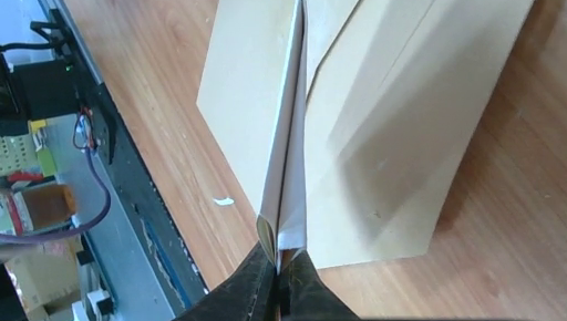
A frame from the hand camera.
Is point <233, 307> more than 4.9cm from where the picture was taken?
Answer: Yes
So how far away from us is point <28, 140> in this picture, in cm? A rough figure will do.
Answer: Around 97cm
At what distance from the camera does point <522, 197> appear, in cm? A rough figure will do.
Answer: Around 14cm
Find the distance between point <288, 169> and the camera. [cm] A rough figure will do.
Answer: Around 13cm
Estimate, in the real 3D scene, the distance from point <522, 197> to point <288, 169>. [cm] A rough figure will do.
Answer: Around 7cm
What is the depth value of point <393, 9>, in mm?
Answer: Around 158mm
